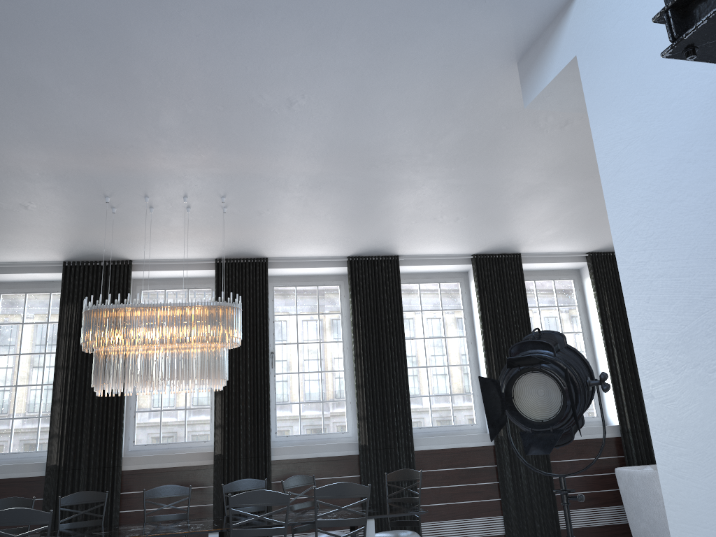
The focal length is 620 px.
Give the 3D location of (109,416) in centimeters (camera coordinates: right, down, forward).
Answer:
(-258, 179, 642)

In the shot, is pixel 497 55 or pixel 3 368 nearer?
pixel 497 55

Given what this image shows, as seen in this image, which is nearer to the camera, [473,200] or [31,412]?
[473,200]

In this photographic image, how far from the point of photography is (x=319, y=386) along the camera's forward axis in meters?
7.25

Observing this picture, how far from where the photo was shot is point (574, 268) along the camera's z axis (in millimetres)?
8108

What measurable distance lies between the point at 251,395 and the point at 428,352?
2.21 m

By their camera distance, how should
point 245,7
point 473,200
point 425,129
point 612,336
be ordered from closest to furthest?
1. point 245,7
2. point 425,129
3. point 473,200
4. point 612,336

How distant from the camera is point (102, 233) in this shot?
606 centimetres

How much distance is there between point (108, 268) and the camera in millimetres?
6877

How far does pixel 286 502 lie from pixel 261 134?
98.6 inches

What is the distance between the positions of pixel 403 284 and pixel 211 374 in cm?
337

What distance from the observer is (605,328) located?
7.51 metres

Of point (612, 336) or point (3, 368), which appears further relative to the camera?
point (612, 336)

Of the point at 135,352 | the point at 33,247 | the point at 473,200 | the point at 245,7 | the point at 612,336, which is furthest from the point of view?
the point at 612,336

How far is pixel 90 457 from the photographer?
6.30m

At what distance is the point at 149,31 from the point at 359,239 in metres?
3.84

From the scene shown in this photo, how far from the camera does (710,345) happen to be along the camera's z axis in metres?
2.27

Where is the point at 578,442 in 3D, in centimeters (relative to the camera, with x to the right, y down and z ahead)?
(253, 229, 711)

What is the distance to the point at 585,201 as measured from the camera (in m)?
6.05

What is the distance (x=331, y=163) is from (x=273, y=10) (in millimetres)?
1853

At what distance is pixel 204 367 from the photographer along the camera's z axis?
4909mm

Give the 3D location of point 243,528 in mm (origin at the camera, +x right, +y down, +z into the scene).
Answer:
(-803, 2003, 4349)

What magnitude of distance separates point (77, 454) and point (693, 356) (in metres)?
5.92
